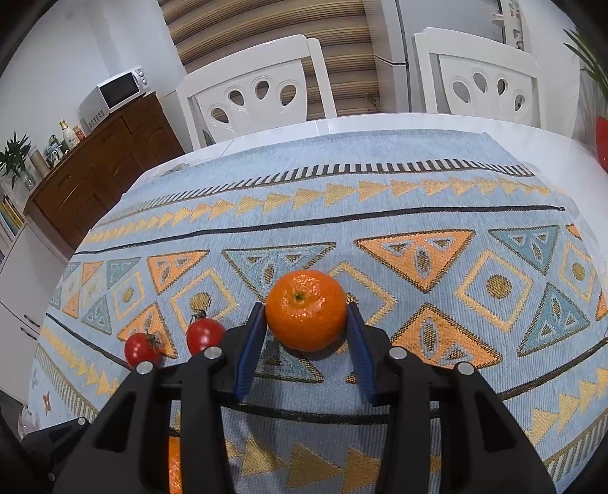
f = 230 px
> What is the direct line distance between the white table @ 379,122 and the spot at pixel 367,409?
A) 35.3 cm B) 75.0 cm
A) 35.3 cm
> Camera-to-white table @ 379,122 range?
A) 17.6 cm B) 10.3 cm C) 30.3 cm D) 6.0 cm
C) 30.3 cm
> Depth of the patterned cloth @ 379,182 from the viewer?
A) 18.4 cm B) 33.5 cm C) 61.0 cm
A) 18.4 cm
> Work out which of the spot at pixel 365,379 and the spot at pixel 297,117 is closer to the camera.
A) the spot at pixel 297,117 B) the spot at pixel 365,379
B) the spot at pixel 365,379
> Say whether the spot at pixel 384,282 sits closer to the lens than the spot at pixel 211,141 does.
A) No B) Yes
B) Yes
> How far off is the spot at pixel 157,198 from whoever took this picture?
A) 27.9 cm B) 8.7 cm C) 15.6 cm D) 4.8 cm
A) 27.9 cm
